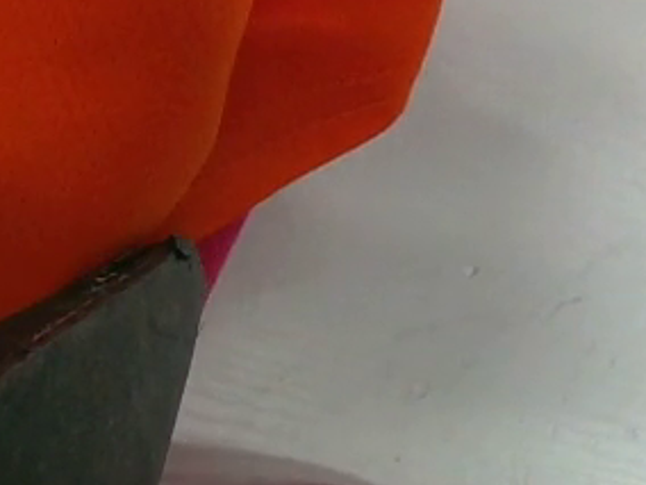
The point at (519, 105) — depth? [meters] 0.207 meters
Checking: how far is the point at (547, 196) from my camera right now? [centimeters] 21.4 centimeters
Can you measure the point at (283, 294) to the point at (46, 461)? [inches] 4.1 inches
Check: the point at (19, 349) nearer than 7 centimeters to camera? No
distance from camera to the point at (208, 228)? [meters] 0.162 meters
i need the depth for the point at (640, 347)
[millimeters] 227 millimeters
